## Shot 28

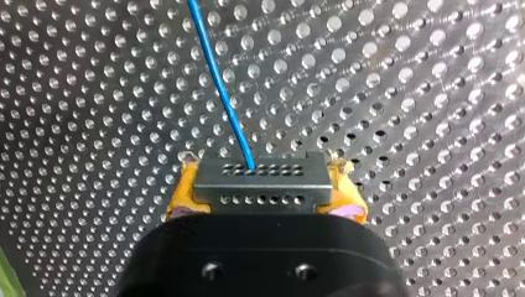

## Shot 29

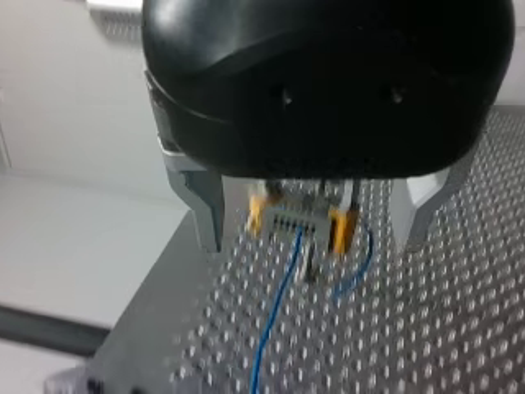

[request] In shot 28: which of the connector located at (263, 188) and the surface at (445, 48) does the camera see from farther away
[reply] The surface at (445, 48) is more distant.
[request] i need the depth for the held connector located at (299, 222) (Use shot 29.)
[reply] The depth is 310 mm.
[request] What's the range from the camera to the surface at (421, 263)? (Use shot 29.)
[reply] The surface at (421, 263) sits about 465 mm away.
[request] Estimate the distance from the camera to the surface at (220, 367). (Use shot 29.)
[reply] Depth: 352 mm.
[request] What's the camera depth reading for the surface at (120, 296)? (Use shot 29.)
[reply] It's 1356 mm away.
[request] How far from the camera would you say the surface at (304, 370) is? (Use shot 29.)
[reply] 354 mm or so.
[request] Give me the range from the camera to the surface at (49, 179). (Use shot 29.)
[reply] Somewhere near 1776 mm.
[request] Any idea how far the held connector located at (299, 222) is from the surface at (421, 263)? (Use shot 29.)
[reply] That's roughly 204 mm.
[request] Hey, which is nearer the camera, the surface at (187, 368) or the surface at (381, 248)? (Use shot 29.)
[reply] the surface at (187, 368)
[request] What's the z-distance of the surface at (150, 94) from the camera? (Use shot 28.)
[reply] I'd estimate 302 mm.
